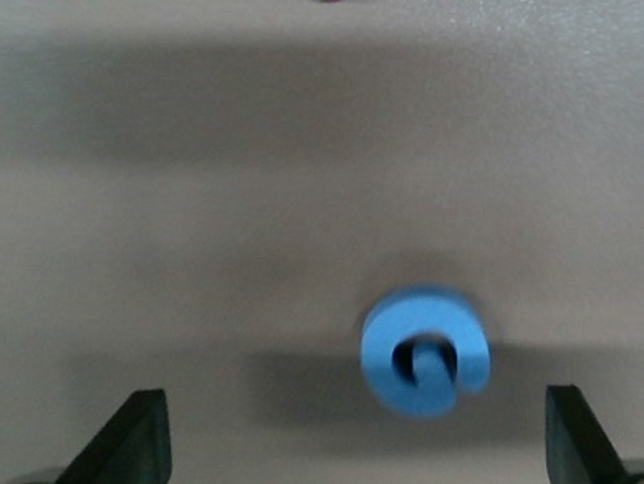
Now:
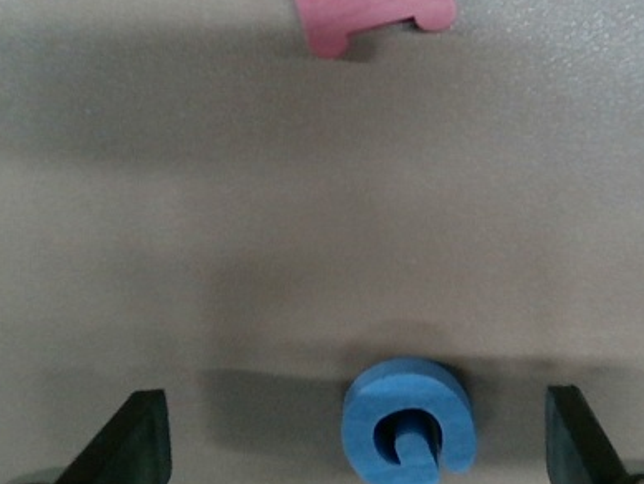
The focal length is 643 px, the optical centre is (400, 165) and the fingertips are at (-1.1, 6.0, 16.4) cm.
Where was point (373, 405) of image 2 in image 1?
[389, 330]
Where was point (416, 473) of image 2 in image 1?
[434, 392]
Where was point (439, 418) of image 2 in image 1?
[453, 337]
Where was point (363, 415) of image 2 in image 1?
[381, 340]
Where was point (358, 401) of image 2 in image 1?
[375, 328]
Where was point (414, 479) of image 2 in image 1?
[433, 398]
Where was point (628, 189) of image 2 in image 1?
[622, 113]
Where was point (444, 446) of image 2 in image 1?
[459, 365]
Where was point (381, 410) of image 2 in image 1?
[397, 334]
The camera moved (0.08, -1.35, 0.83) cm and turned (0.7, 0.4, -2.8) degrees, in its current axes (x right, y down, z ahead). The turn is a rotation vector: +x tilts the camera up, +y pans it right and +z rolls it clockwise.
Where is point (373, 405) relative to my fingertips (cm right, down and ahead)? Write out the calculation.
Same point in image 1: (389, 330)
Lens distortion: small
Corrected for the turn = (389, 330) rotated by (-0.7, -0.4, 2.8) degrees = (376, 338)
Shift in y = 338 - 405 = -67 px
Pixels from centre = 338 - 165 = 173 px
Depth = (focal length * move down - pixels from centre * move ahead) / shift = (643 * (-1.35) - 173 * 0.83) / (-67) = (-868.05 - 143.59) / (-67) = -1011.64 / (-67) = 15.1 cm
Right of the camera = (x - centre x) * depth / focal length = (373 - 400) * 15.1 / 643 = -0.6 cm
Down from the camera = (y - centre y) * depth / focal length = (405 - 165) * 15.1 / 643 = 5.6 cm
Offset = (right, down, depth) - fingertips = (-0.6, 5.6, 15.1) - (-1.1, 6.0, 16.4) = (0.5, -0.4, -1.3) cm
Between the fingers? yes
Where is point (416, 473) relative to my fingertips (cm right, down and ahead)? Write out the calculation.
Same point in image 1: (434, 392)
Lens distortion: small
Corrected for the turn = (434, 392) rotated by (-0.7, -0.4, 2.8) degrees = (418, 402)
Shift in y = 402 - 473 = -71 px
Pixels from centre = 402 - 165 = 237 px
Depth = (focal length * move down - pixels from centre * move ahead) / shift = (643 * (-1.35) - 237 * 0.83) / (-71) = (-868.05 - 196.71) / (-71) = -1064.76 / (-71) = 15.0 cm
Right of the camera = (x - centre x) * depth / focal length = (416 - 400) * 15.0 / 643 = 0.4 cm
Down from the camera = (y - centre y) * depth / focal length = (473 - 165) * 15.0 / 643 = 7.2 cm
Offset = (right, down, depth) - fingertips = (0.4, 7.2, 15.0) - (-1.1, 6.0, 16.4) = (1.5, 1.2, -1.4) cm
Between the fingers? maybe
